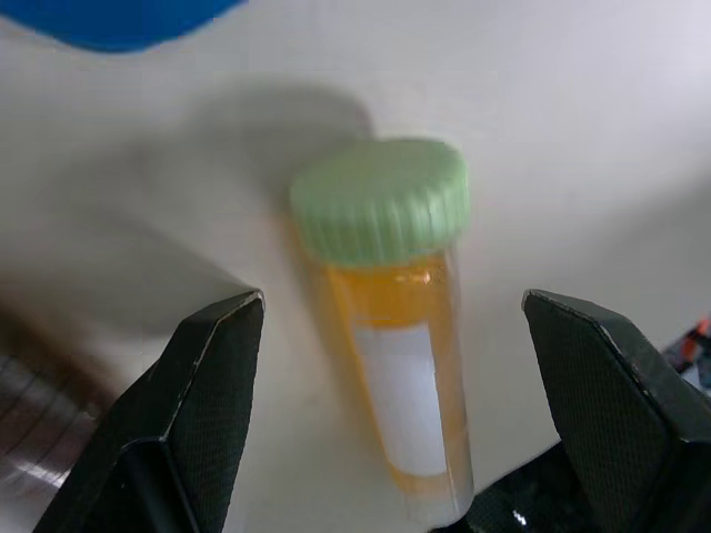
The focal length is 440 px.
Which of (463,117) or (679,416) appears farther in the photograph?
(463,117)

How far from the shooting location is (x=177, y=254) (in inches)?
3.55

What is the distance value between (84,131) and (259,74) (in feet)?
0.106

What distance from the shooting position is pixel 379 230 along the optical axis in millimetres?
74

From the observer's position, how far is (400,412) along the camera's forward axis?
0.106 metres

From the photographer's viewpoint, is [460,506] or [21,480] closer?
[21,480]

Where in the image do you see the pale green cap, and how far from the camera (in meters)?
(382,202), 0.073 meters

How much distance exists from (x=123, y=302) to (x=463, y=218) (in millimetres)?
71

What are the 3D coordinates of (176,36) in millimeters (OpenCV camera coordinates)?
(-30, -40, 74)

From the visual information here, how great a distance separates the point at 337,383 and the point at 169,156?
0.075m

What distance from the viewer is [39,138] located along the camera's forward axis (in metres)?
0.072

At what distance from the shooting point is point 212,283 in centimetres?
9.7

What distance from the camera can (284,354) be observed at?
0.370 feet

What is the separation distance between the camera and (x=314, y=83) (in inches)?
3.46

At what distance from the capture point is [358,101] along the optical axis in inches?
3.67

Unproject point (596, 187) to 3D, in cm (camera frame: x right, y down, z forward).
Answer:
(7.8, -2.7, 14.1)

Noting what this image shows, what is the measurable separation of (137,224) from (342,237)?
4.1 centimetres

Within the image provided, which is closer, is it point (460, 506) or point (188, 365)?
point (188, 365)
